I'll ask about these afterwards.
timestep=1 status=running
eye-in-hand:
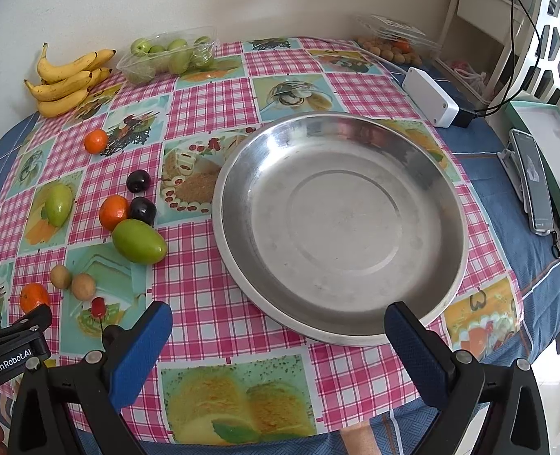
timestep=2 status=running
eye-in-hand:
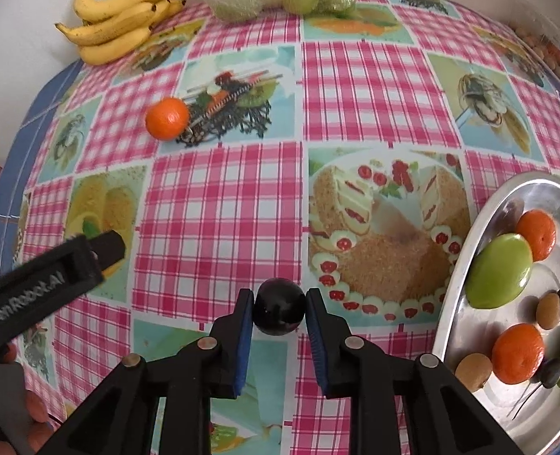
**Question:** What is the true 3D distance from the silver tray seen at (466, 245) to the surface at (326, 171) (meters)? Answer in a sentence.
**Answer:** The Euclidean distance from the silver tray seen at (466, 245) to the surface at (326, 171) measures 0.096 meters.

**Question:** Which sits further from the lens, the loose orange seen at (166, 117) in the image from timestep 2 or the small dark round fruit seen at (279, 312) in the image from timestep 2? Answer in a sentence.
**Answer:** For the small dark round fruit seen at (279, 312) in the image from timestep 2 versus the loose orange seen at (166, 117) in the image from timestep 2, the deeper object is the loose orange.

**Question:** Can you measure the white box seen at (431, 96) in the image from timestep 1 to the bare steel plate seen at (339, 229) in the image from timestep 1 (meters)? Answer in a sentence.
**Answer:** A straight line from the white box seen at (431, 96) in the image from timestep 1 to the bare steel plate seen at (339, 229) in the image from timestep 1 would be 0.277 meters long.

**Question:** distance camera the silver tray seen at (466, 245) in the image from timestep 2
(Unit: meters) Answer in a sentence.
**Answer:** Seen from the camera, the silver tray seen at (466, 245) in the image from timestep 2 lies at a depth of 0.102 meters.

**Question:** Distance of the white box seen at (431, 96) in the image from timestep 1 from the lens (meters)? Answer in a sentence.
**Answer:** Seen from the camera, the white box seen at (431, 96) in the image from timestep 1 lies at a depth of 0.293 meters.

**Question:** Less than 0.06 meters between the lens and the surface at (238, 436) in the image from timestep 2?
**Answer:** No.

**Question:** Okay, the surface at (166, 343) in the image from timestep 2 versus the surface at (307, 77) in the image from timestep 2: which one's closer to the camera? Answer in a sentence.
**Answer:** Of the surface at (166, 343) in the image from timestep 2 and the surface at (307, 77) in the image from timestep 2, the shallower in depth is the surface at (166, 343) in the image from timestep 2.

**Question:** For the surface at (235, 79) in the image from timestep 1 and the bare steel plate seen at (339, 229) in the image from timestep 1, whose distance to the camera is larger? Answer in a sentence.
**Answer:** Of the surface at (235, 79) in the image from timestep 1 and the bare steel plate seen at (339, 229) in the image from timestep 1, the camera is farther from the surface at (235, 79) in the image from timestep 1.

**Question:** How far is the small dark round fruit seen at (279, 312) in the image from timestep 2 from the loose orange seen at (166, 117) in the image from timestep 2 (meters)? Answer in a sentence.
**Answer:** The actual distance between the small dark round fruit seen at (279, 312) in the image from timestep 2 and the loose orange seen at (166, 117) in the image from timestep 2 is close to 0.157 meters.

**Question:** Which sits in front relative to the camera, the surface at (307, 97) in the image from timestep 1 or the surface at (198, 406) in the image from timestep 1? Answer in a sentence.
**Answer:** The nearer to the camera, of the surface at (307, 97) in the image from timestep 1 and the surface at (198, 406) in the image from timestep 1, is the surface at (198, 406) in the image from timestep 1.

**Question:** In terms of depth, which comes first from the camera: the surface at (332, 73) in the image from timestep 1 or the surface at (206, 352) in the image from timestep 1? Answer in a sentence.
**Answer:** Of the surface at (332, 73) in the image from timestep 1 and the surface at (206, 352) in the image from timestep 1, the shallower in depth is the surface at (206, 352) in the image from timestep 1.

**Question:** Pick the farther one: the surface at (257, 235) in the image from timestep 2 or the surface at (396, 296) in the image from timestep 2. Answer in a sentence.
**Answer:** Between the surface at (257, 235) in the image from timestep 2 and the surface at (396, 296) in the image from timestep 2, the object deeper in the scene is the surface at (257, 235) in the image from timestep 2.

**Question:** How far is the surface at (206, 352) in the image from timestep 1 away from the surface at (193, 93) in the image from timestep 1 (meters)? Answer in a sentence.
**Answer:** The surface at (206, 352) in the image from timestep 1 and the surface at (193, 93) in the image from timestep 1 are 0.347 meters apart.

